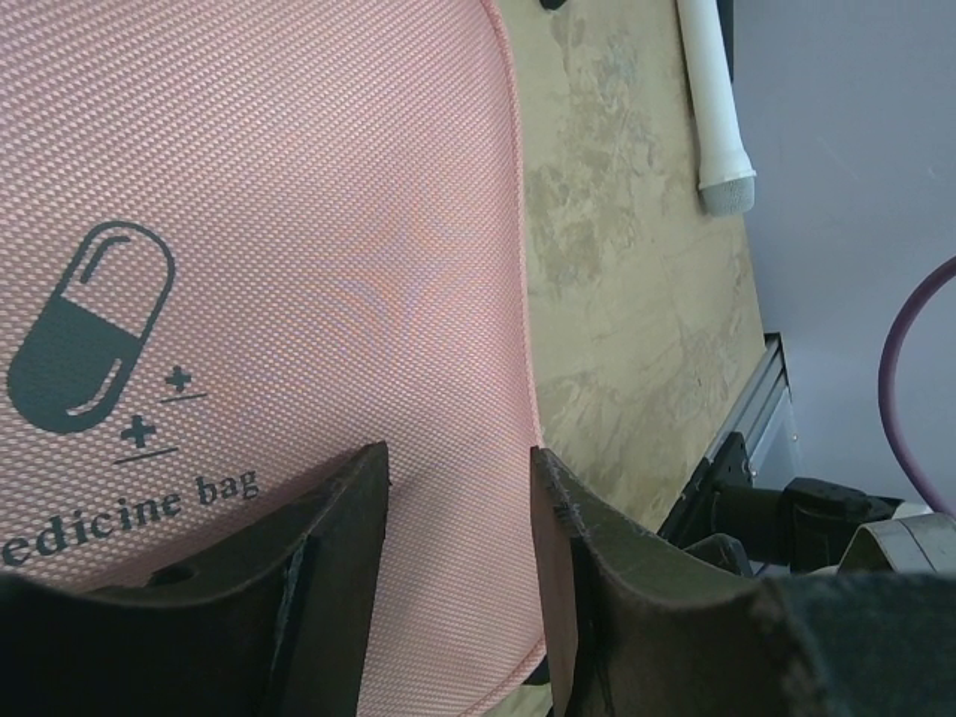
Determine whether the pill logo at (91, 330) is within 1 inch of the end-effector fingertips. no
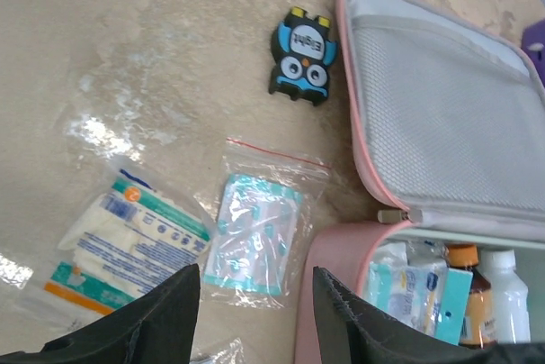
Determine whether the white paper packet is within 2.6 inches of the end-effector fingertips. no
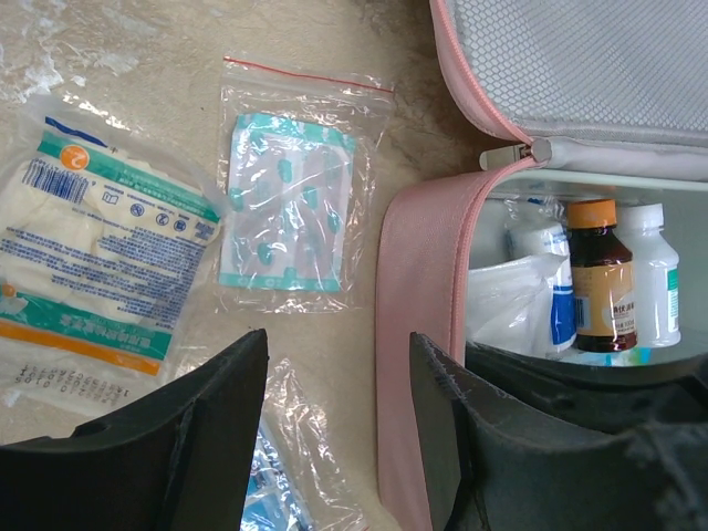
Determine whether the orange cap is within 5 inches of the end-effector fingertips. no
